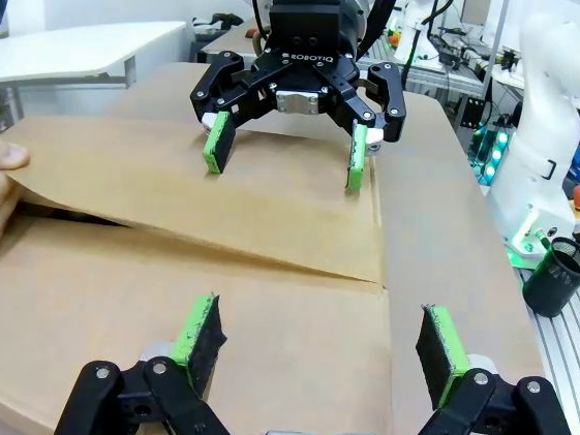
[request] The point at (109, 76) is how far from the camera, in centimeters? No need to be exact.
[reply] About 96 centimeters.
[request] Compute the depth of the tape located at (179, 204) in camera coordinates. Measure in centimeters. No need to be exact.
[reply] About 21 centimeters.
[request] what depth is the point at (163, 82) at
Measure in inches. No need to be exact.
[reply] About 26 inches.
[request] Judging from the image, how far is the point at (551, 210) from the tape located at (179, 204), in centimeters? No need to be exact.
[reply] About 59 centimeters.
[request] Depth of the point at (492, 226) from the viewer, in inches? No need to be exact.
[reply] About 16 inches.
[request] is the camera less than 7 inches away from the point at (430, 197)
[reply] No.
